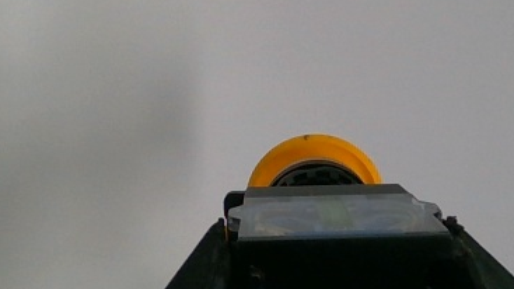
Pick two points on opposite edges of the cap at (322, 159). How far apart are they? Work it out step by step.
Physical size ≈ 2.7 cm
Opposite edges: (259, 161), (371, 158)
Size in the image = √((371 − 259)² + (161 − 158)²) = 112 px
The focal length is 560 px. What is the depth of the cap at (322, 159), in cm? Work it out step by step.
Depth = focal length × physical size ÷ size in the image = 560 × 2.7 ÷ 112 = 13.5 cm
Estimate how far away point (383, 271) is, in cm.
8.1
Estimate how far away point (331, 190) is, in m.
0.107
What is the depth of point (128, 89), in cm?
23.4
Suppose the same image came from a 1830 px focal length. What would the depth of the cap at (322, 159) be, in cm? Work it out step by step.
Depth = focal length × physical size ÷ size in the image = 1830 × 2.7 ÷ 112 = 44.1 cm
